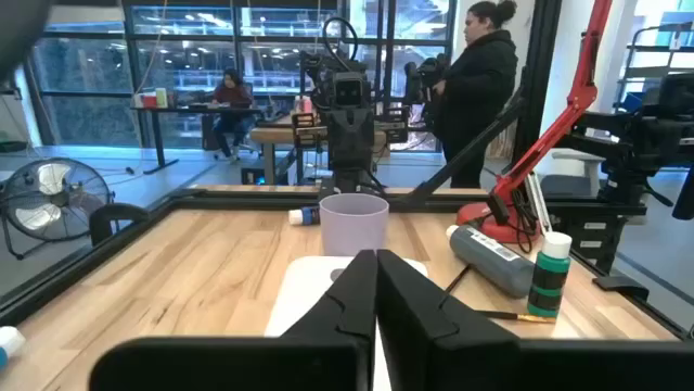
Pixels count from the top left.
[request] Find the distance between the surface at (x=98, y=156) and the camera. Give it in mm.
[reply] ~4343 mm
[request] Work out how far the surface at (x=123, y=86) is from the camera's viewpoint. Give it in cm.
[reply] ~426.2 cm
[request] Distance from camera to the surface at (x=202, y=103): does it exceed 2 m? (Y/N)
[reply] Y
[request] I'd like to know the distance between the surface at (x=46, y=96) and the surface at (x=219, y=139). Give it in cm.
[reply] ~221.3 cm
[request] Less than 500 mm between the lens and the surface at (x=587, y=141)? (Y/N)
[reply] N
